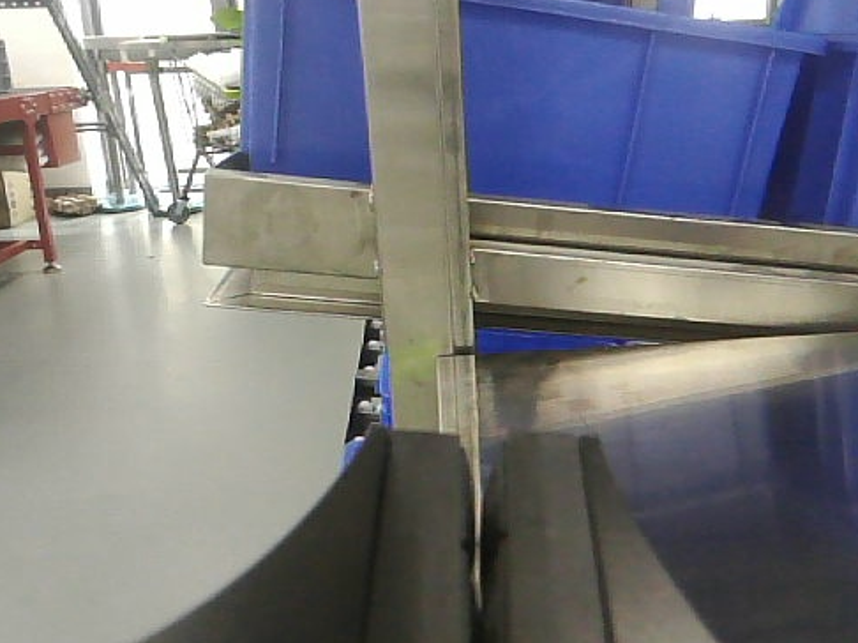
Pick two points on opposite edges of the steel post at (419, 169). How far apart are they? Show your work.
True size ≈ 6.0 cm
Endpoints: (373, 172), (464, 167)
Size in the image = √((464 − 373)² + (172 − 167)²) = 91 px
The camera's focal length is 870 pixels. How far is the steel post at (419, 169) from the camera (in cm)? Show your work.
Depth = focal length × true size ÷ size in the image = 870 × 6.0 ÷ 91 = 57.4 cm
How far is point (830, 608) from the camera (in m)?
0.326
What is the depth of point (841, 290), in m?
0.630
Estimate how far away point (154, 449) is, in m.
1.896
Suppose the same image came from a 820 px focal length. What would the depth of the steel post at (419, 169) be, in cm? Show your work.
Depth = focal length × true size ÷ size in the image = 820 × 6.0 ÷ 91 = 54.1 cm
